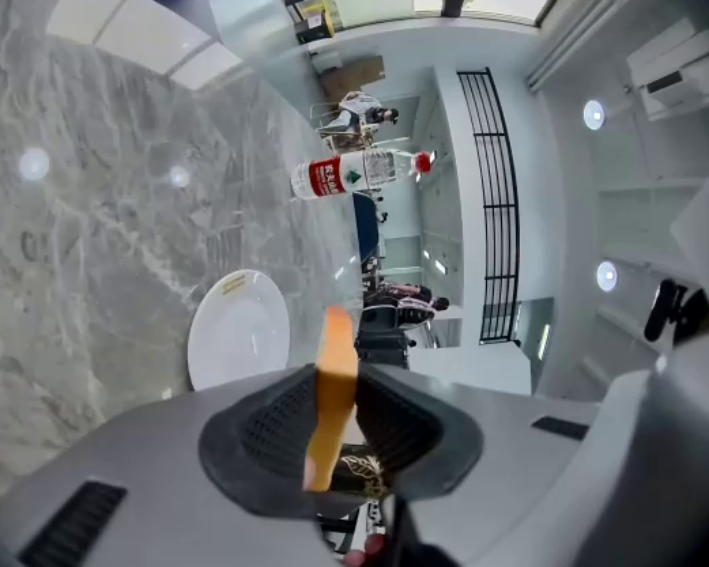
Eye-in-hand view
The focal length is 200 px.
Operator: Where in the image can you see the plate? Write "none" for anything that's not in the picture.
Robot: [234, 331]
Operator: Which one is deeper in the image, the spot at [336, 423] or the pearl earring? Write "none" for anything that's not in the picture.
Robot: none
